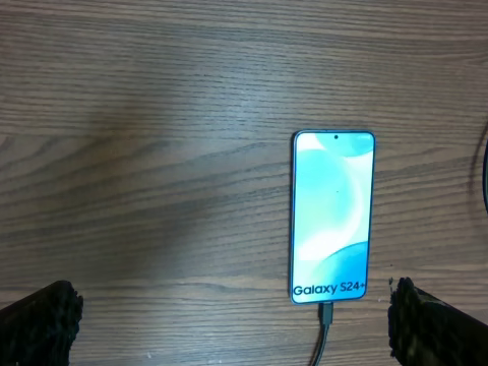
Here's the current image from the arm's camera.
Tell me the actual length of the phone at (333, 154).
157 mm
